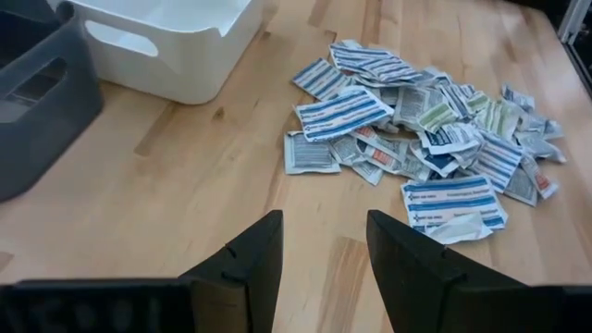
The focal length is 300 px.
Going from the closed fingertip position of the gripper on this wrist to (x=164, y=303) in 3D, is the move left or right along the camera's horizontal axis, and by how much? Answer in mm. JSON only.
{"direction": "left", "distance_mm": 26}

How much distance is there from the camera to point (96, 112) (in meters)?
0.241

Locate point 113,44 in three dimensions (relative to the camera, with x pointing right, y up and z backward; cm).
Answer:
(-14.5, 9.8, -23.2)

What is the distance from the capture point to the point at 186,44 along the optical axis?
22.2 cm

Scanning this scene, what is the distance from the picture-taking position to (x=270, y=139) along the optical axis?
26.7 centimetres

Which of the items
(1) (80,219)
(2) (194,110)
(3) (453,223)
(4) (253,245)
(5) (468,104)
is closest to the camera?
(4) (253,245)

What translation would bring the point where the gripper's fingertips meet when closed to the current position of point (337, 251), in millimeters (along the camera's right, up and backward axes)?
(18, -39, -106)

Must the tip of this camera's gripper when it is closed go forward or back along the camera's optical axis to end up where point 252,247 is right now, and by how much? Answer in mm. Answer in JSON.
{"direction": "back", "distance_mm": 35}

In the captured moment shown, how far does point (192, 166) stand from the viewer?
236 millimetres

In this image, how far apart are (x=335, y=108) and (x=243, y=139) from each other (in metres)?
0.095

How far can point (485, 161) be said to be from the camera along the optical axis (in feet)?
0.891

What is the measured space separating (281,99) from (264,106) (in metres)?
0.022

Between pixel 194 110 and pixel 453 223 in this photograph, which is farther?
pixel 194 110

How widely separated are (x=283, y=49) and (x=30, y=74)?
9.66 inches

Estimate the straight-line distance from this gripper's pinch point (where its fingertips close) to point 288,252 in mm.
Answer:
107

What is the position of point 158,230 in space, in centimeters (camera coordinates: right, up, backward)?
(-9.4, -4.1, -20.1)

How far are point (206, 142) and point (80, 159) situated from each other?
92 mm

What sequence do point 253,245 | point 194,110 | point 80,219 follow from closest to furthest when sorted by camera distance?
point 253,245, point 80,219, point 194,110

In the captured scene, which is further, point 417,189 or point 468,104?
point 468,104

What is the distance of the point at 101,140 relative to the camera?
0.768 ft

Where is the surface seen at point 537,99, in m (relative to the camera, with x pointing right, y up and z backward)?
(0.311, 0.092, -0.385)

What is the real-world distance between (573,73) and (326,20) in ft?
1.219

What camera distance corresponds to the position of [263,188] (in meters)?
0.236

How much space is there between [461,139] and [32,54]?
12.46 inches

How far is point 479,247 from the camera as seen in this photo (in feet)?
0.783

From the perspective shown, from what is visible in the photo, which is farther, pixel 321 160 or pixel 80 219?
pixel 321 160

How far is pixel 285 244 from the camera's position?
212mm
